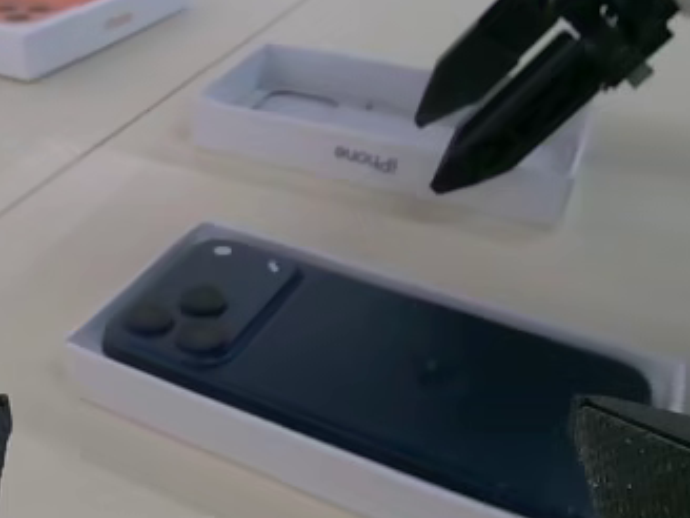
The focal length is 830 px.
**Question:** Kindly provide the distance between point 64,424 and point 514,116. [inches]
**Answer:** 8.2

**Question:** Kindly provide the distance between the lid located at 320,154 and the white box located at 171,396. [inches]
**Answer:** 7.3

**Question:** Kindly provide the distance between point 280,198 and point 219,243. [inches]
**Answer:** 3.0

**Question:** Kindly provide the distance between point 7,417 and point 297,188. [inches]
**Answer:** 11.5

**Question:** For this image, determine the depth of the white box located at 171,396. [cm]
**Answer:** 23.5

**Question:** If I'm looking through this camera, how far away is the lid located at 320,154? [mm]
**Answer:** 394

